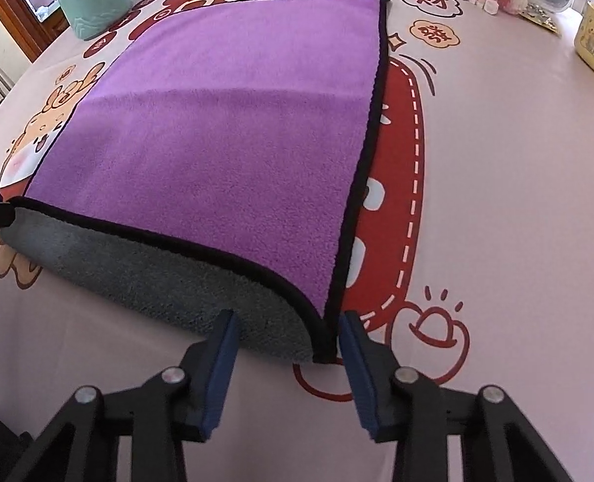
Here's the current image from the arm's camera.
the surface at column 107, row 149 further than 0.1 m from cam yes
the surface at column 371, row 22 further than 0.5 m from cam no
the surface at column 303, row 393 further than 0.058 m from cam yes
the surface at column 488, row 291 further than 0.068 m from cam yes
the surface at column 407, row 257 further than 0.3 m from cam no
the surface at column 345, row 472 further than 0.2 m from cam no
